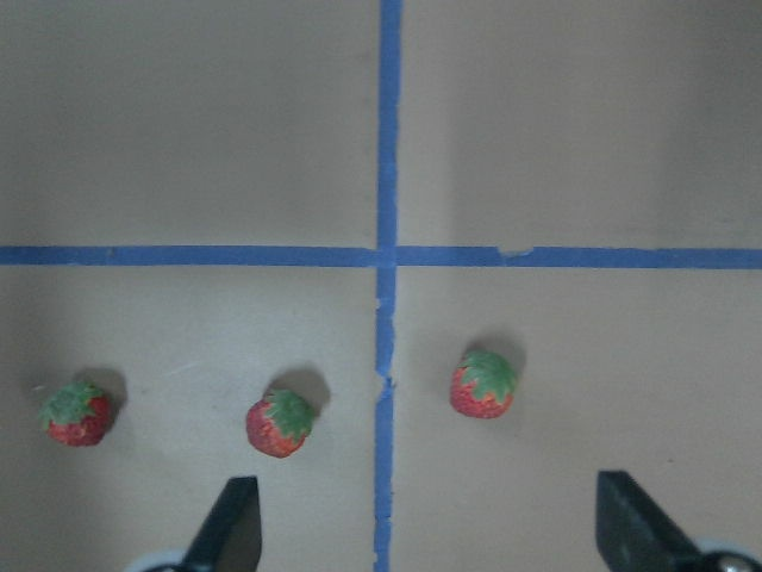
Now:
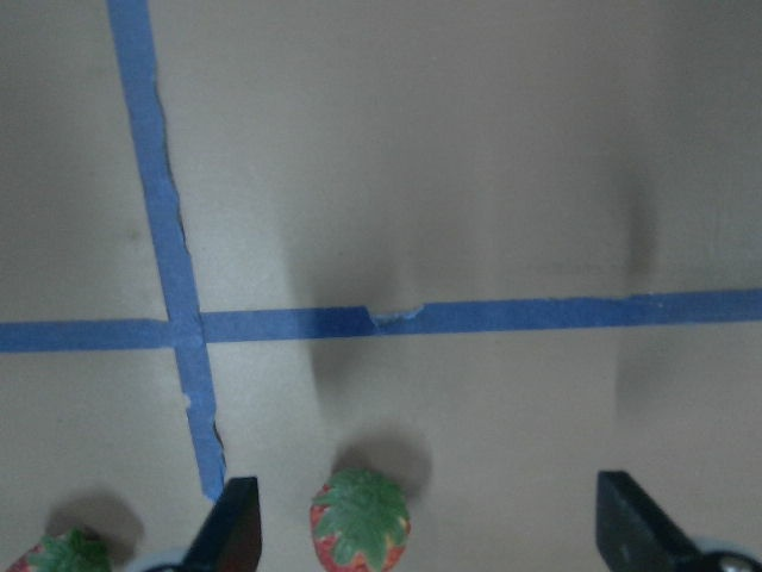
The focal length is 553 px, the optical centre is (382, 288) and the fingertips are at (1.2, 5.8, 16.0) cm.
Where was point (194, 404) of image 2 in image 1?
[382, 306]
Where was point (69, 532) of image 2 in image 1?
[287, 389]
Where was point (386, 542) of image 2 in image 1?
[505, 389]
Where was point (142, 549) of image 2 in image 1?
[325, 410]
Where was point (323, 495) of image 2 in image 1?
[463, 362]
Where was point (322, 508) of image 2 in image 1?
[463, 368]
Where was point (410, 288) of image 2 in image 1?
[526, 236]
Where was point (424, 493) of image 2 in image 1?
[520, 376]
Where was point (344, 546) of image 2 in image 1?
[480, 388]
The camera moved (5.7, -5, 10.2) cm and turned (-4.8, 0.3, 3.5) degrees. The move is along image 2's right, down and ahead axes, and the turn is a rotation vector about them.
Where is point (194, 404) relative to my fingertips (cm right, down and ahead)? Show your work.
In image 1: (382, 306)
Lens distortion: small
Without the rotation = (382, 306) rotated by (4.8, -0.3, -3.5) degrees = (379, 260)
Disparity in x = 379 - 194 = 185 px
Pixels from centre = 379 - 382 = -3 px
Depth = (focal length * move right - pixels from centre * move ahead) / disparity = (553 * 5.7 - (-3) * 10.2) / 185 = (3152.1 - (-30.6)) / 185 = 3182.7 / 185 = 17.2 cm
Right of the camera = (x - centre x) * depth / focal length = (194 - 382) * 17.2 / 553 = -5.8 cm
Down from the camera = (y - centre y) * depth / focal length = (404 - 288) * 17.2 / 553 = 3.6 cm
From the fingertips = (right, down, depth) - fingertips = (-5.8, 3.6, 17.2) - (1.2, 5.8, 16.0) = (-7.0, -2.2, 1.2) cm
If I closed now, would that point be between the fingertips? no
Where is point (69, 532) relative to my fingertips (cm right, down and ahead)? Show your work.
In image 1: (287, 389)
Lens distortion: small
Without the rotation = (287, 389) rotated by (4.8, -0.3, -3.5) degrees = (290, 347)
Disparity in x = 290 - 69 = 221 px
Pixels from centre = 290 - 382 = -92 px
Depth = (focal length * move right - pixels from centre * move ahead) / disparity = (553 * 5.7 - (-92) * 10.2) / 221 = (3152.1 - (-938.4)) / 221 = 4090.5 / 221 = 18.5 cm
Right of the camera = (x - centre x) * depth / focal length = (69 - 382) * 18.5 / 553 = -10.5 cm
Down from the camera = (y - centre y) * depth / focal length = (532 - 288) * 18.5 / 553 = 8.2 cm
From the fingertips = (right, down, depth) - fingertips = (-10.5, 8.2, 18.5) - (1.2, 5.8, 16.0) = (-11.7, 2.4, 2.5) cm
If I closed now, would that point be between the fingertips? no
